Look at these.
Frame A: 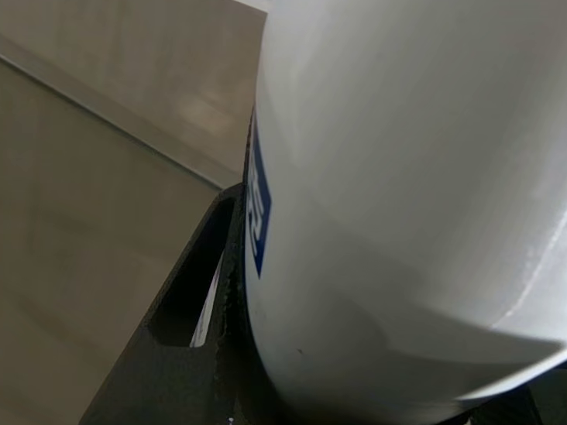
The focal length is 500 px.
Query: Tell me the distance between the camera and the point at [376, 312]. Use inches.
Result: approx. 2.1 inches
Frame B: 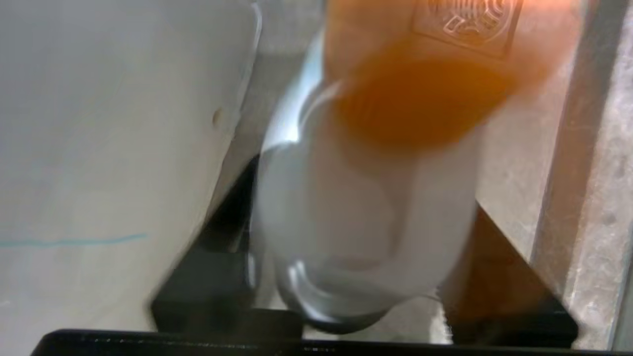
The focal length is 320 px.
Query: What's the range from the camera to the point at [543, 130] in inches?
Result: approx. 11.2 inches
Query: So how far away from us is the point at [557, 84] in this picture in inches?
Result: approx. 11.3 inches
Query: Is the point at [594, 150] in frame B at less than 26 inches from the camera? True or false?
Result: true
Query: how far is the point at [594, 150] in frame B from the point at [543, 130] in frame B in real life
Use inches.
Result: approx. 1.6 inches
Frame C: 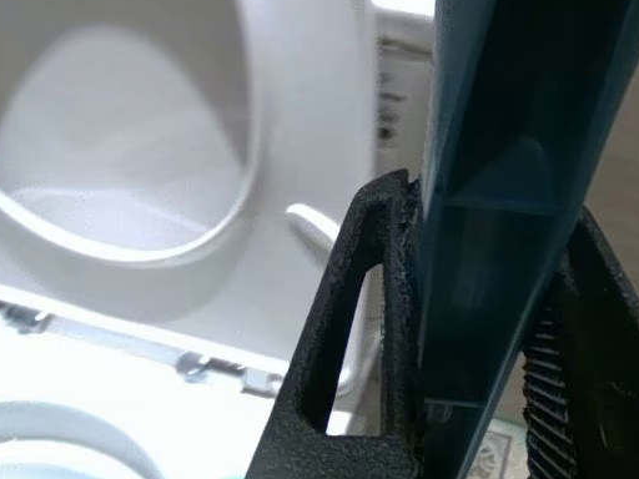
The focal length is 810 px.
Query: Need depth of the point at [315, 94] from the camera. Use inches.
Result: approx. 18.3 inches
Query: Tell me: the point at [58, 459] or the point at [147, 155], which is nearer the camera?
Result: the point at [147, 155]
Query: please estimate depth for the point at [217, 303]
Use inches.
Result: approx. 23.4 inches
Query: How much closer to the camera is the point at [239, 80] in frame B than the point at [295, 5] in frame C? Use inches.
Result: 4.9 inches
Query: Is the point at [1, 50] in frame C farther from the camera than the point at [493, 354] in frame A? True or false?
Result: true
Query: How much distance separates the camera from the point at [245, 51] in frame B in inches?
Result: approx. 12.1 inches
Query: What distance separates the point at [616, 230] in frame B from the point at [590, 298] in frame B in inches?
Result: approx. 2.4 inches
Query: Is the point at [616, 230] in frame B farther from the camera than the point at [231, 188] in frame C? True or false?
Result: false
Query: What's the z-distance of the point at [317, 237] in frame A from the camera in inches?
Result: approx. 2.1 inches
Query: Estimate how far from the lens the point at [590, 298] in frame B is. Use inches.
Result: approx. 9.7 inches
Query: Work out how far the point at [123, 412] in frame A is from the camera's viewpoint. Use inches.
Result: approx. 2.6 inches
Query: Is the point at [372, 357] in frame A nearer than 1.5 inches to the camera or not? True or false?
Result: false
